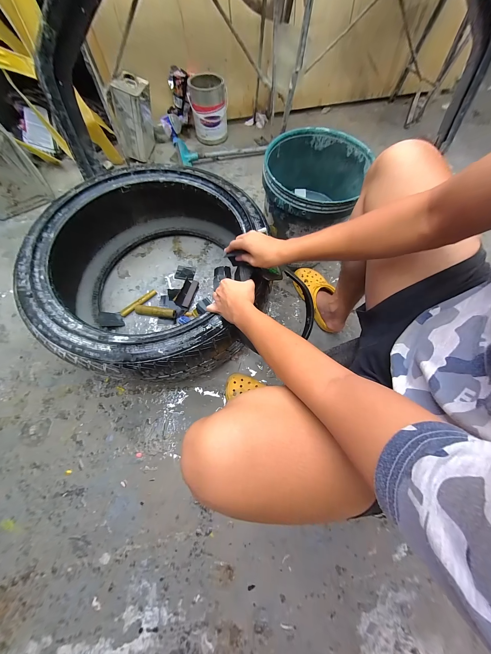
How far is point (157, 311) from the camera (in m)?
0.73
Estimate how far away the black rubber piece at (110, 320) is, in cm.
71.8
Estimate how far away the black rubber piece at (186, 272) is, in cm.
81.7
